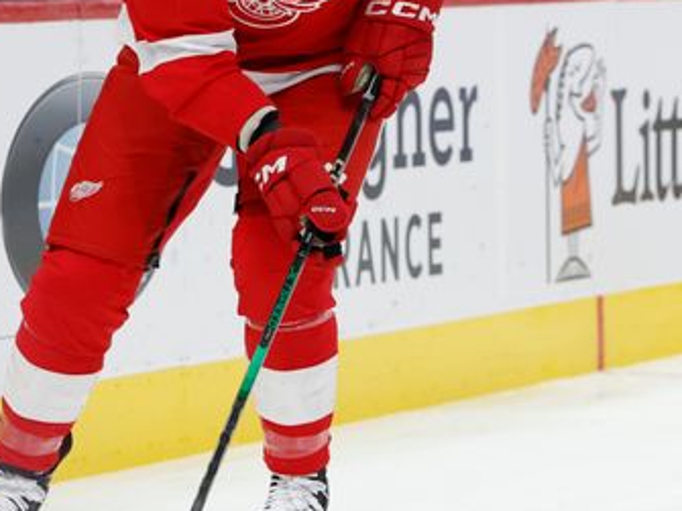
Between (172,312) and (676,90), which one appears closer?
(172,312)

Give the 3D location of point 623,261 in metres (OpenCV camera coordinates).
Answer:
(0.68, 0.01, 13.03)

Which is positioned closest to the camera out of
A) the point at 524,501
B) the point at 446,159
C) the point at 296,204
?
the point at 296,204

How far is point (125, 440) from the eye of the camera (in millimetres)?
10345

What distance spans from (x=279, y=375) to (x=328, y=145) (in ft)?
1.16

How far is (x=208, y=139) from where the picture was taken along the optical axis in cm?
831

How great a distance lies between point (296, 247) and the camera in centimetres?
806

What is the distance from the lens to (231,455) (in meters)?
10.6

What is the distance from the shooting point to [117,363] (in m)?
10.3

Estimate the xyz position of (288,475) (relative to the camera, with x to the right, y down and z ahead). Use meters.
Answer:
(-0.08, 0.34, 8.33)

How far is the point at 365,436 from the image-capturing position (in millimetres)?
11075

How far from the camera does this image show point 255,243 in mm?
8072

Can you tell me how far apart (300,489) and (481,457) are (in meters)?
2.33

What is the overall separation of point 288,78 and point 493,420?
332cm

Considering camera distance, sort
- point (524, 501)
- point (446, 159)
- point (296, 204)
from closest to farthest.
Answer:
point (296, 204)
point (524, 501)
point (446, 159)

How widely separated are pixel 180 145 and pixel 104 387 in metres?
2.06

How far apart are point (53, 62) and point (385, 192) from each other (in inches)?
63.1

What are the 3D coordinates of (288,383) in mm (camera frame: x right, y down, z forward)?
(-80, 193, 8176)

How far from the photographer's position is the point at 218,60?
25.3 ft

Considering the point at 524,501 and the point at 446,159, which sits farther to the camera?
the point at 446,159

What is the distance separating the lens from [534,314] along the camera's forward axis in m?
12.5

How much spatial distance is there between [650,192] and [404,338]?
1.60 metres
